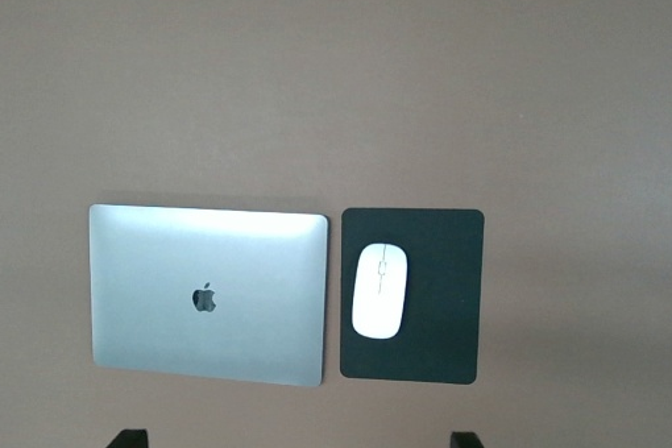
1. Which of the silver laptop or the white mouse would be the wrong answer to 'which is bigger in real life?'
the white mouse
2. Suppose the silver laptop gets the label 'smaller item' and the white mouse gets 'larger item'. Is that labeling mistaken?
yes
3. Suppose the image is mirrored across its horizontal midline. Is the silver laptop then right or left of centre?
left
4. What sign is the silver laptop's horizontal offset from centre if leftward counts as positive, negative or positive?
positive
